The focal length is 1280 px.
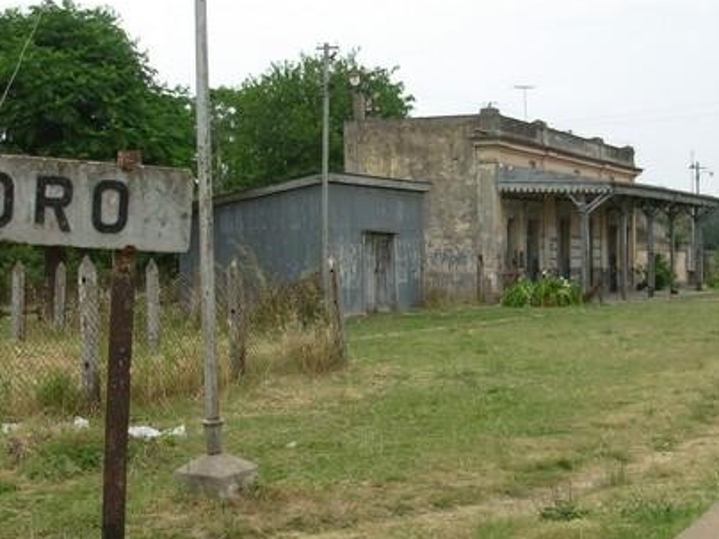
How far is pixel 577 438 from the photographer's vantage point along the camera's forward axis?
9875mm

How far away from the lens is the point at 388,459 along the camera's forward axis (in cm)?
870

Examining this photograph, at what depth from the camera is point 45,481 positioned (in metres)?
8.07

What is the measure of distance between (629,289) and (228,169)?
28109 millimetres

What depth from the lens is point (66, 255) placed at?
32.3 m

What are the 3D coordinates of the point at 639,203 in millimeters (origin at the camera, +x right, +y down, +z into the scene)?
(8746, -2056, 39719)

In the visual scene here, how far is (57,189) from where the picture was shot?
225 inches

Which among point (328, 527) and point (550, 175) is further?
point (550, 175)

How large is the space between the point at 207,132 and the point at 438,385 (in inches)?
268

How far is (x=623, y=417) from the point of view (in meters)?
11.0

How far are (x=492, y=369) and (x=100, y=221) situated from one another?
9886mm

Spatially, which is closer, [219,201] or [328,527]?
[328,527]

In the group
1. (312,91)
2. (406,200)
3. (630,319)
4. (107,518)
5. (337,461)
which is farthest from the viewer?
(312,91)

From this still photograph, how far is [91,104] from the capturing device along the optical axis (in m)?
29.8

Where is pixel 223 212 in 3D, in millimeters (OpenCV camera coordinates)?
(-3223, -1342, 30556)

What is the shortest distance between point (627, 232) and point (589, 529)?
121 feet

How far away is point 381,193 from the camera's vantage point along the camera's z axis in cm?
3147

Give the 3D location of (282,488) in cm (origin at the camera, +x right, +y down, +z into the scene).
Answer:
(-46, 131, 758)

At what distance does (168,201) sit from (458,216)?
2934 centimetres

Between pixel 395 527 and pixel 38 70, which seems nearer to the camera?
pixel 395 527

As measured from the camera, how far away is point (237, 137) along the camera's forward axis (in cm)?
6285

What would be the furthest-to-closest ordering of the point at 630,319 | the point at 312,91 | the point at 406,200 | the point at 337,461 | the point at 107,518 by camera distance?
the point at 312,91
the point at 406,200
the point at 630,319
the point at 337,461
the point at 107,518

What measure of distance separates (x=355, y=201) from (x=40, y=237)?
973 inches
